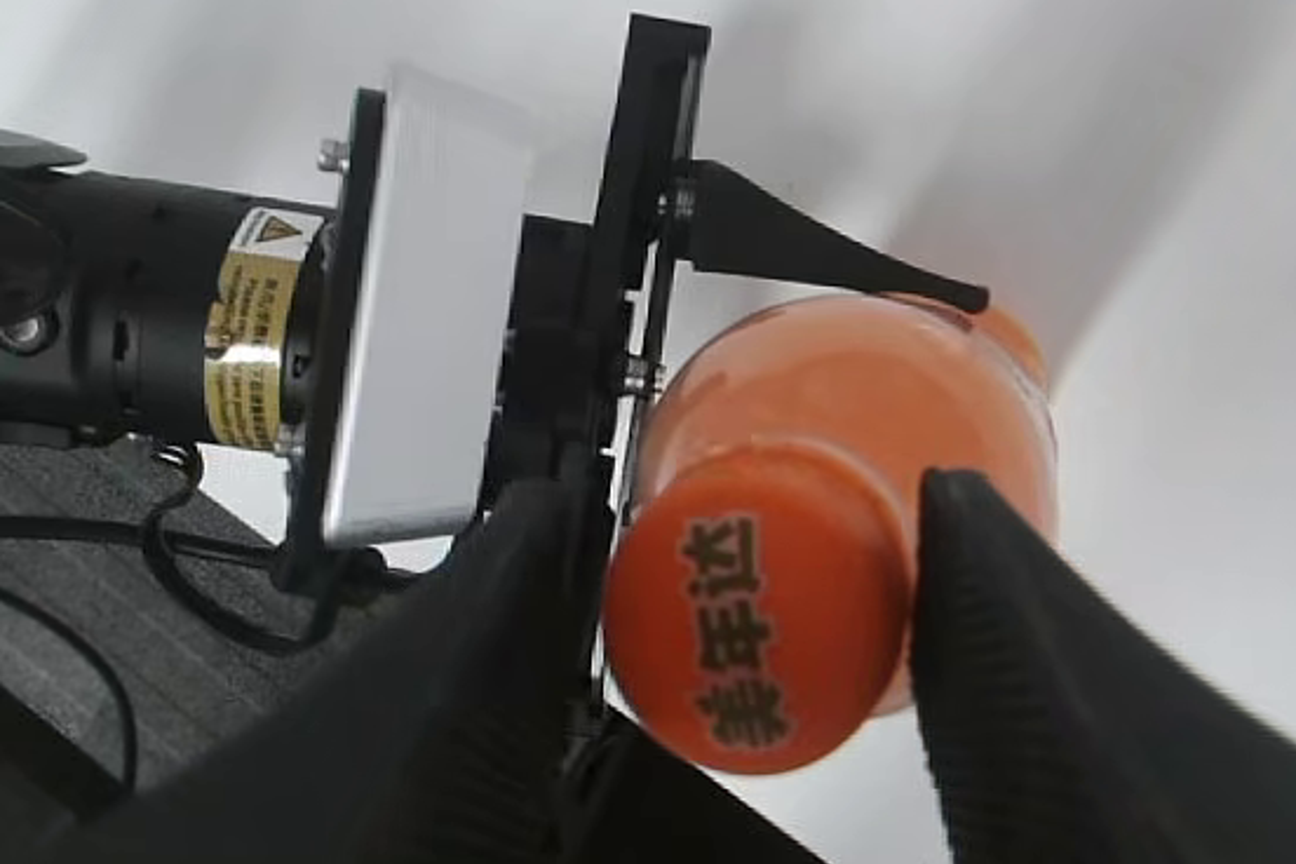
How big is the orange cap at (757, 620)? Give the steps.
Physical size: about 3.0 cm
Opposite edges: (757, 447), (757, 771)
Size in pixels = 771 - 447 = 324 px
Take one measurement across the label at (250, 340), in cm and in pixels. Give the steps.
Physical size: about 5.0 cm
Opposite edges: (228, 445), (278, 210)
Size in pixels = sqrt((278 - 228)^2 + (445 - 210)^2) = 240 px
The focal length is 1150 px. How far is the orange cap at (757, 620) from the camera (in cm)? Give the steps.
Depth = focal length * physical size / size in pixels = 1150 * 3.0 / 324 = 10.6 cm
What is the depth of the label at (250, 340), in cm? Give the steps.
Depth = focal length * physical size / size in pixels = 1150 * 5.0 / 240 = 24.0 cm
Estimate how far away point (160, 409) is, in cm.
23.8
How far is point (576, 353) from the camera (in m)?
0.232
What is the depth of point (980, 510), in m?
0.106
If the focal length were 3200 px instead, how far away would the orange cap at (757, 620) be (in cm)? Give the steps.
Depth = focal length * physical size / size in pixels = 3200 * 3.0 / 324 = 29.6 cm
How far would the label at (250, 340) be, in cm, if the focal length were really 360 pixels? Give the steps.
Depth = focal length * physical size / size in pixels = 360 * 5.0 / 240 = 7.5 cm
